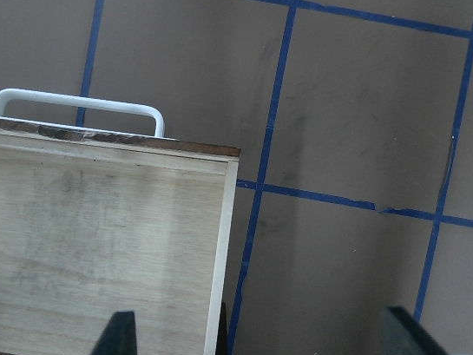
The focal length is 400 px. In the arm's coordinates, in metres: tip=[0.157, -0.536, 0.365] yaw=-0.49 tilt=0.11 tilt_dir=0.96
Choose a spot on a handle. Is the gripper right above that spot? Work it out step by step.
Handle: pixel (3, 97)
Spot straight below the gripper: (234, 215)
Offset right in the image: about -0.219 m
Offset up in the image: about 0.132 m
Image right, in the arm's axes = (cos(yaw), sin(yaw)) = (cos(-0.49), sin(-0.49)) = (0.882, -0.471)
Image up, in the arm's axes = (-sin(yaw), cos(yaw)) = (0.471, 0.882)
Move = offset right * image right + offset up * image up = -0.219 * (0.882, -0.471) + 0.132 * (0.471, 0.882) = (-0.131, 0.220) m
New position = tip + move = (0.157, -0.536) + (-0.131, 0.220) = (0.026, -0.316) m
Distance to move = sqrt((-0.131)^2 + 0.220^2) = 0.256 m
Lined up (within 0.02 m)? 0.256 >= 0.02, so no
